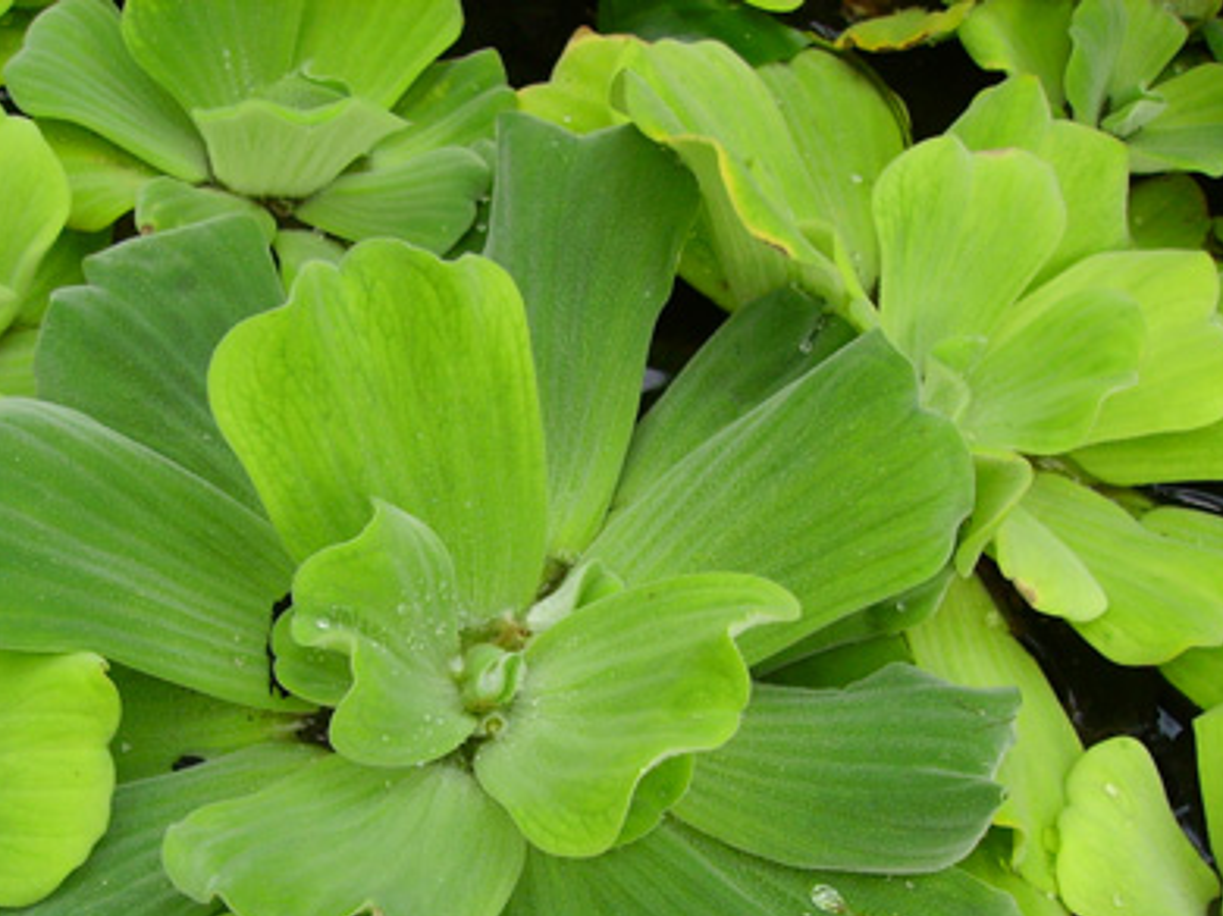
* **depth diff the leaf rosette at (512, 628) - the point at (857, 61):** -3.1 inches
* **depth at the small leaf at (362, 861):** 12.2 inches
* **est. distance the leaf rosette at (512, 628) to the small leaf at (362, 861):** 1.8 inches
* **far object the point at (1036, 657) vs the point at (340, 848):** the point at (1036, 657)
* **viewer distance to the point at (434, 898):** 12.1 inches
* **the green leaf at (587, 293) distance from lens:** 13.9 inches
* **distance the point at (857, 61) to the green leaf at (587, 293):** 3.7 inches
